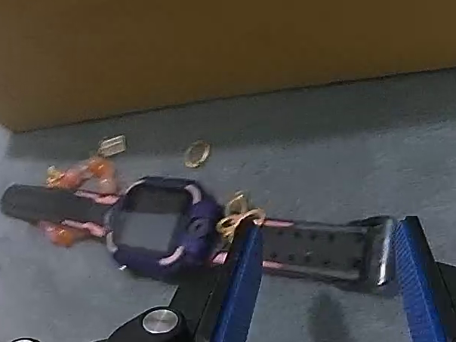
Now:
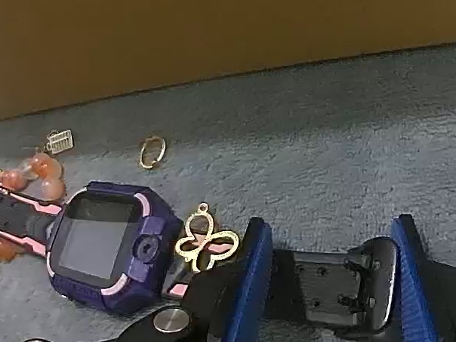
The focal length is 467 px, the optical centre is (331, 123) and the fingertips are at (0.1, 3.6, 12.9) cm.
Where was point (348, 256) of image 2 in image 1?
[352, 227]
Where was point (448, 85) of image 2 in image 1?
[434, 101]
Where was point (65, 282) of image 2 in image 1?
[127, 256]
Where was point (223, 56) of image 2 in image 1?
[255, 76]
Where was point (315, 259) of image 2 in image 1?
[325, 228]
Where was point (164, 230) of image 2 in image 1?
[212, 212]
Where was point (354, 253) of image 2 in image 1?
[357, 224]
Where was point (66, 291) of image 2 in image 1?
[127, 263]
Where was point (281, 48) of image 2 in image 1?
[301, 70]
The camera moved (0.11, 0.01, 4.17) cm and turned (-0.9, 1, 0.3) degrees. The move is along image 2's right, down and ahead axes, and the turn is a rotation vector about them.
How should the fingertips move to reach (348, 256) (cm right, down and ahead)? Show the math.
Match in image 1: (352, 227)
Lens distortion: small
Without the rotation = (352, 227) rotated by (0.9, -1, -0.3) degrees = (344, 219)
Parallax in y = 219 − 256 = -37 px
Pixels from centre = 219 − 123 = 96 px
Depth = (focal length × move down − pixels from centre × move ahead) / parallax = (467 × 0.01 − 96 × 4.17) / (-37) = (4.67 − 400.32) / (-37) = -395.65 / (-37) = 10.7 cm
Right of the camera = (x − centre x) × depth / focal length = (348 − 331) × 10.7 / 467 = 0.4 cm
Down from the camera = (y − centre y) × depth / focal length = (256 − 123) × 10.7 / 467 = 3.0 cm
Offset = (right, down, depth) − fingertips = (0.4, 3.0, 10.7) − (0.1, 3.6, 12.9) = (0.3, -0.6, -2.2) cm
Between the fingers? maybe
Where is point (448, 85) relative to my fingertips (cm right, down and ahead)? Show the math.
Match in image 1: (434, 101)
Lens distortion: small
Without the rotation = (434, 101) rotated by (0.9, -1, -0.3) degrees = (425, 93)
Parallax in x = 425 − 448 = -23 px
Pixels from centre = 425 − 331 = 94 px
Depth = (focal length × move right − pixels from centre × move ahead) / parallax = (467 × 0.11 − 94 × 4.17) / (-23) = (51.37 − 391.98) / (-23) = -340.61 / (-23) = 14.8 cm
Right of the camera = (x − centre x) × depth / focal length = (448 − 331) × 14.8 / 467 = 3.7 cm
Down from the camera = (y − centre y) × depth / focal length = (85 − 123) × 14.8 / 467 = -1.2 cm
Offset = (right, down, depth) − fingertips = (3.7, -1.2, 14.8) − (0.1, 3.6, 12.9) = (3.6, -4.8, 1.9) cm
Between the fingers? no
